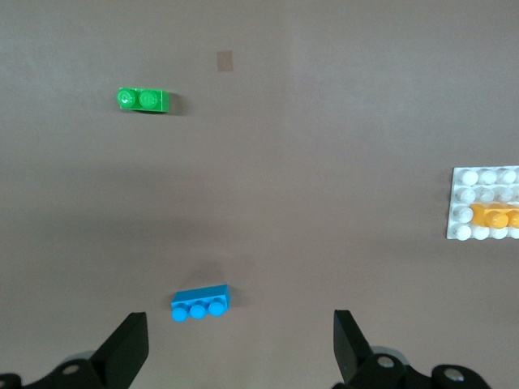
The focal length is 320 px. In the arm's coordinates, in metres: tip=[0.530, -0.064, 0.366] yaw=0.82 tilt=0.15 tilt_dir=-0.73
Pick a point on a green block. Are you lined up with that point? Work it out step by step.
Green block: at (152, 100)
Where the gripper would land: (254, 181)
Gap right in the image ≈ -0.142 m
Gap up in the image ≈ 0.130 m
Image right, in the arm's axes = (cos(yaw), sin(yaw)) = (cos(0.82), sin(0.82)) = (0.682, 0.731)
Image up, in the arm's axes = (-sin(yaw), cos(yaw)) = (-0.731, 0.682)
Move = gap right · image right + gap up · image up = -0.142 · (0.682, 0.731) + 0.130 · (-0.731, 0.682) = (-0.192, -0.015) m
Goal = tip + move = (0.530, -0.064) + (-0.192, -0.015) = (0.338, -0.079) m
Distance to move = √((-0.192)² + (-0.015)²) = 0.193 m
Lined up (within 0.02 m)? 0.193 ≥ 0.02, so no
